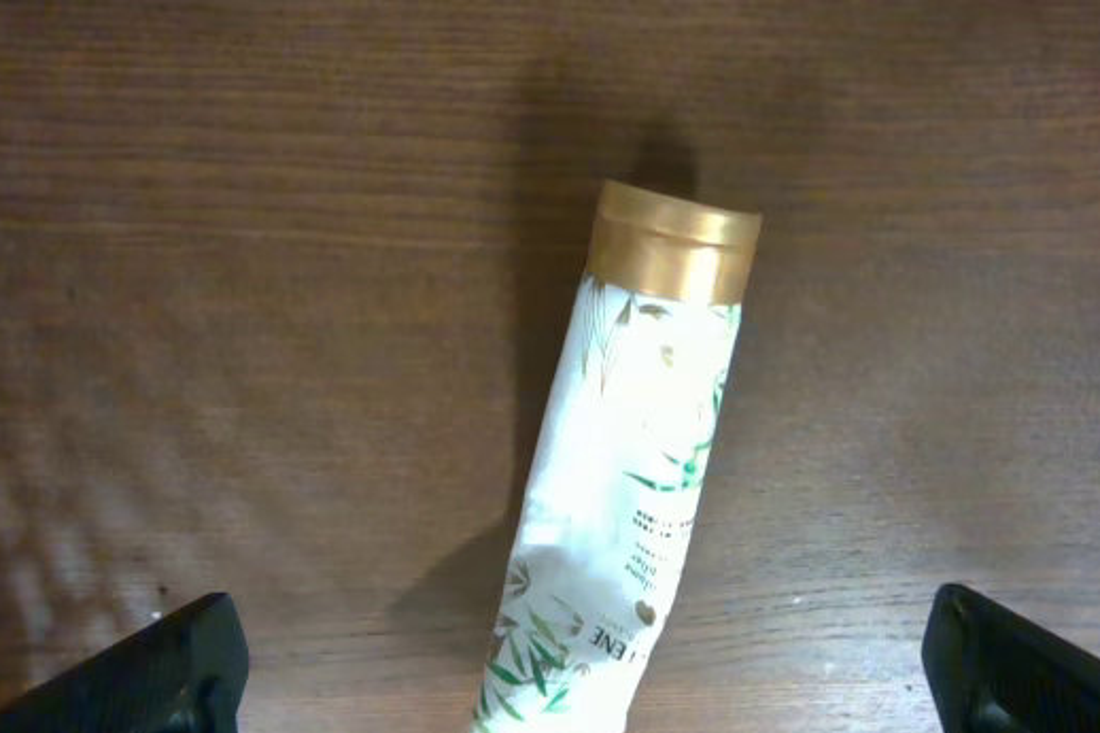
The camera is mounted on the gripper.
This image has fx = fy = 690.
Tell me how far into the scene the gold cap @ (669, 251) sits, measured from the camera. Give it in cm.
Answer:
18.3 centimetres
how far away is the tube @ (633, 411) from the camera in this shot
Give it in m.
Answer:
0.201 metres
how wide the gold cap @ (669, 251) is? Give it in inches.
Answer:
1.0 inches
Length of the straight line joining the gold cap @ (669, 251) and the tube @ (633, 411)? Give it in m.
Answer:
0.047 metres
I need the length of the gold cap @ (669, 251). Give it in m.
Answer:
0.045 metres
